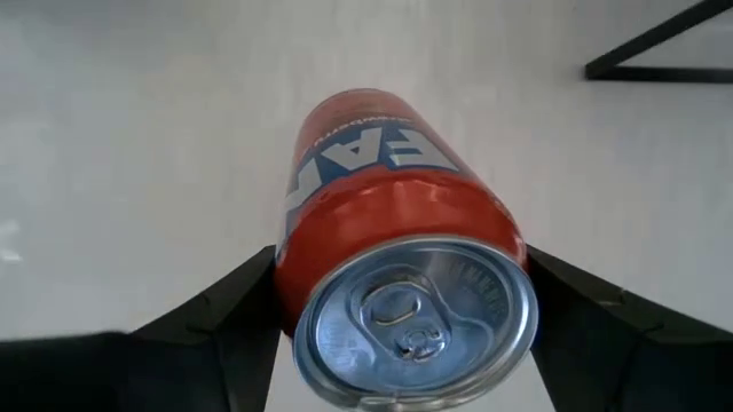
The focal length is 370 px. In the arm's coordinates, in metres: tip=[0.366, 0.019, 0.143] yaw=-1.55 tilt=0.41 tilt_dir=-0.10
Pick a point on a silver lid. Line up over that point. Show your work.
Silver lid: at (418, 321)
Going straight down, the gripper lands at: (401, 268)
Offset right in the image: about -0.001 m
Offset up in the image: about -0.007 m
Image right, in the arm's axes = (cos(yaw), sin(yaw)) = (cos(-1.55), sin(-1.55)) = (0.021, -1.000)
Image up, in the arm's axes = (-sin(yaw), cos(yaw)) = (1.000, 0.021)
Move = offset right * image right + offset up * image up = -0.001 * (0.021, -1.000) + (-0.007) * (1.000, 0.021) = (-0.007, 0.001) m
New position = tip + move = (0.366, 0.019) + (-0.007, 0.001) = (0.359, 0.020) m
Distance to move = sqrt((-0.007)^2 + 0.001^2) = 0.007 m
Lined up before moving (within 0.02 m)? 0.007 < 0.02, so yes
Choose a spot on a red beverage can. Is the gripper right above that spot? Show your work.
Red beverage can: at (389, 206)
Going straight down, the gripper lands at: (401, 268)
Offset right in the image: about -0.008 m
Offset up in the image: about 0.016 m
Image right, in the arm's axes = (cos(yaw), sin(yaw)) = (cos(-1.55), sin(-1.55)) = (0.021, -1.000)
Image up, in the arm's axes = (-sin(yaw), cos(yaw)) = (1.000, 0.021)
Move = offset right * image right + offset up * image up = -0.008 * (0.021, -1.000) + 0.016 * (1.000, 0.021) = (0.016, 0.008) m
New position = tip + move = (0.366, 0.019) + (0.016, 0.008) = (0.382, 0.027) m
Distance to move = sqrt(0.016^2 + 0.008^2) = 0.018 m
Lined up (within 0.02 m)? 0.018 < 0.02, so yes
